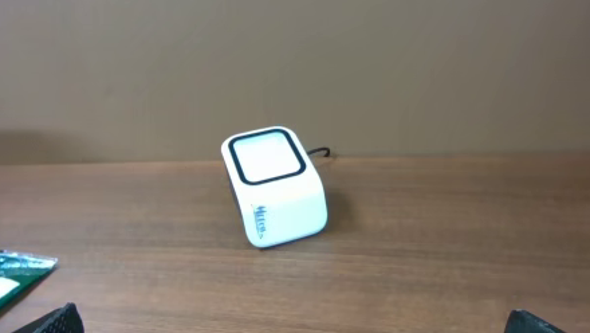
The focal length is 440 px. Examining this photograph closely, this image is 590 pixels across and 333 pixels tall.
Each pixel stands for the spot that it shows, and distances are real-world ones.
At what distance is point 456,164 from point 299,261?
27.4cm

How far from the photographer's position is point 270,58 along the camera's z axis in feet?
1.975

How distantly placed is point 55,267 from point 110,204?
0.136 m

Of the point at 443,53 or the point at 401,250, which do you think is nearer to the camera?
the point at 401,250

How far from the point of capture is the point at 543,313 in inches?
12.96

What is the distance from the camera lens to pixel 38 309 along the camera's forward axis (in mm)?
402

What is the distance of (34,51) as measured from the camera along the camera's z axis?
67.4 cm

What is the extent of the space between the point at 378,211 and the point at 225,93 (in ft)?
0.956

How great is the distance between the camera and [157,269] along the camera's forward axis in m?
0.438

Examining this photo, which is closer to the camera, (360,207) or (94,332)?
(94,332)

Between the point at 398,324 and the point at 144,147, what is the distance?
52.0 cm

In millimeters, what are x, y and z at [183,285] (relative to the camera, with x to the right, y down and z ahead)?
(-106, 113, 410)

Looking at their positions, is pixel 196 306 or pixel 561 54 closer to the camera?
pixel 196 306

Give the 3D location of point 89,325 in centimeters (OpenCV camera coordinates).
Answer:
(-18.0, 13.9, 37.5)

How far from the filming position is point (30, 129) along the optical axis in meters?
0.743

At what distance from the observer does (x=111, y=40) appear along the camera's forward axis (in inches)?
25.19

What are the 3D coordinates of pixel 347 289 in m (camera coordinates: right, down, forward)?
(0.046, 0.108, 0.381)

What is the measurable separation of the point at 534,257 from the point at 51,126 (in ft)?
2.396

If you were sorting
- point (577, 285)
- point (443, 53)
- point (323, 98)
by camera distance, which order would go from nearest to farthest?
1. point (577, 285)
2. point (443, 53)
3. point (323, 98)

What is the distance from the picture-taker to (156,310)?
381 millimetres

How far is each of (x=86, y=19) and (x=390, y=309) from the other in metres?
0.580

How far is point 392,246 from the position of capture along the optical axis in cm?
42.8

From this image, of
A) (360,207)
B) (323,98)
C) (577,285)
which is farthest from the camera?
(323,98)
